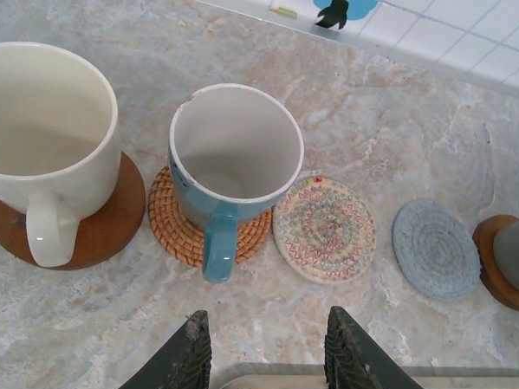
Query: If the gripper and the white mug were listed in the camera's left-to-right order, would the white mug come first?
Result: yes
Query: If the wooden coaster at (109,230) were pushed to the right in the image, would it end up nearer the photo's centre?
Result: yes
